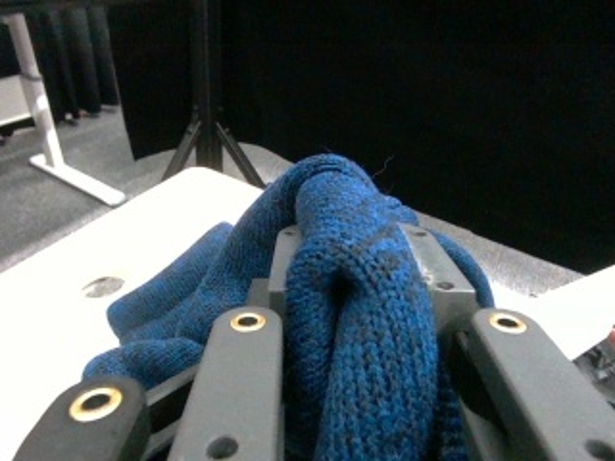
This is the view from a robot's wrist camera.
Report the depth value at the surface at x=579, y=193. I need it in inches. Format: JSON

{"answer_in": 43.4}

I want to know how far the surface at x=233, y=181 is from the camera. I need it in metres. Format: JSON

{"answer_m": 0.615}

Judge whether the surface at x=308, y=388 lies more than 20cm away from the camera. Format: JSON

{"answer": false}

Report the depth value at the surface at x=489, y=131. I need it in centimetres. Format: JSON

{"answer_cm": 115.2}

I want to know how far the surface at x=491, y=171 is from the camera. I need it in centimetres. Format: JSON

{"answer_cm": 120.9}

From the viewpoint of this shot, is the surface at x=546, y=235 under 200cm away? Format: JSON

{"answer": true}

